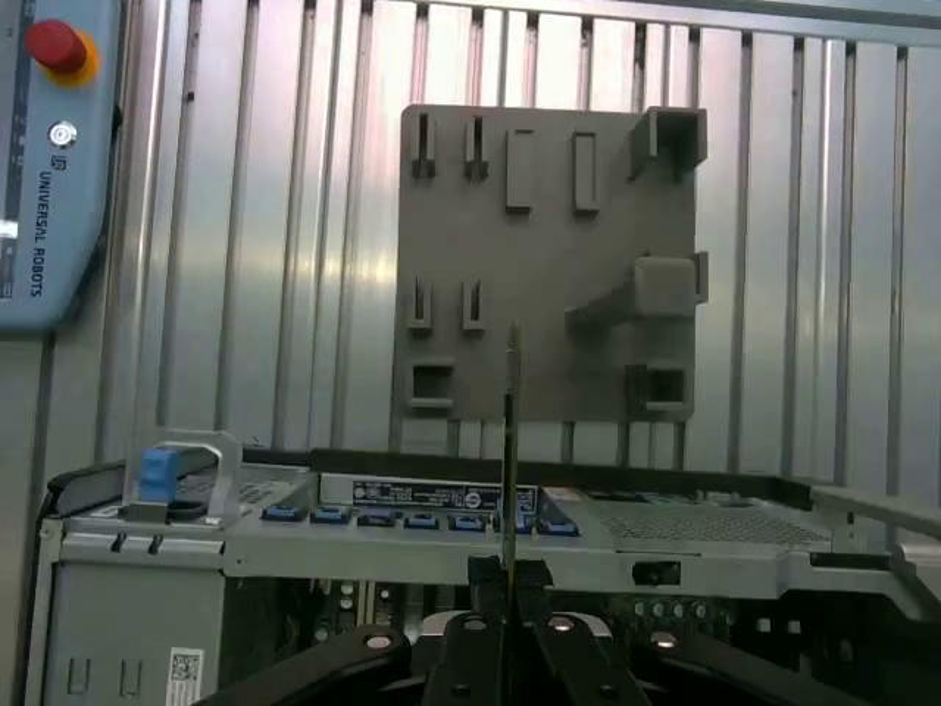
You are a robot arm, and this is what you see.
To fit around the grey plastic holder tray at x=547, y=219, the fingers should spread 20 cm.
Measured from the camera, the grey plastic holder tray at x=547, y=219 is 40 cm away.
